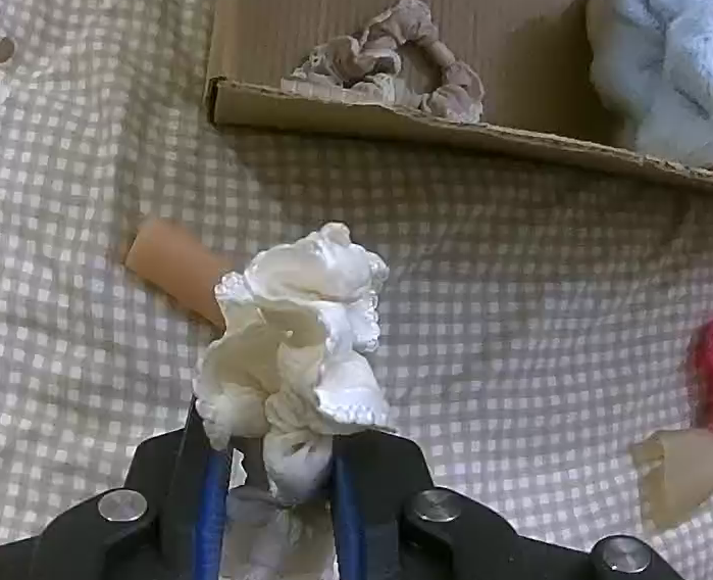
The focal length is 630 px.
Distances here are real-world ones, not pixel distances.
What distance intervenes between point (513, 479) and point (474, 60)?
17.0 centimetres

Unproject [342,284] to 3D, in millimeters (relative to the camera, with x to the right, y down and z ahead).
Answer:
(-2, -1, 109)

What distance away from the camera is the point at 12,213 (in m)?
0.192

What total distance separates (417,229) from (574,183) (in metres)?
0.074

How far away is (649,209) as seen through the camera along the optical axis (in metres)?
0.254

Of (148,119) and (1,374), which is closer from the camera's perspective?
(1,374)

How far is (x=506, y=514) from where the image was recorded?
0.215m

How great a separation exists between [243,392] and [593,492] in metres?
0.178

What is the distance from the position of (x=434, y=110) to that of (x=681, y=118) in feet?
0.326

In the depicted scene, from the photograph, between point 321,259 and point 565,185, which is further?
point 565,185

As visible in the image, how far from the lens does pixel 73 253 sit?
194 millimetres

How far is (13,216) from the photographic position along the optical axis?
0.192 meters

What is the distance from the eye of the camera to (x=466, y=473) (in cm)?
21.6

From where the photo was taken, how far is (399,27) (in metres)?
0.237

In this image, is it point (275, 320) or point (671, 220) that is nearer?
point (275, 320)

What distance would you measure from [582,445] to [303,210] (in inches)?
5.56

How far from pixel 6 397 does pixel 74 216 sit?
66 millimetres

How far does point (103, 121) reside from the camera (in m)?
0.205

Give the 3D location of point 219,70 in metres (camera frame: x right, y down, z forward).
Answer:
(-0.031, -0.051, 0.138)

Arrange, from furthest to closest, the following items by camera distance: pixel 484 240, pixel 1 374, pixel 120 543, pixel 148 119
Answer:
pixel 484 240 → pixel 148 119 → pixel 1 374 → pixel 120 543

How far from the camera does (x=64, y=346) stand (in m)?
0.189

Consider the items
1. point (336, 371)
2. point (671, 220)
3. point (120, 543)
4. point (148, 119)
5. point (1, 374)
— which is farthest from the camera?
point (671, 220)

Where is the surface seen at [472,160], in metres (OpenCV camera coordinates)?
(0.045, -0.048, 0.234)
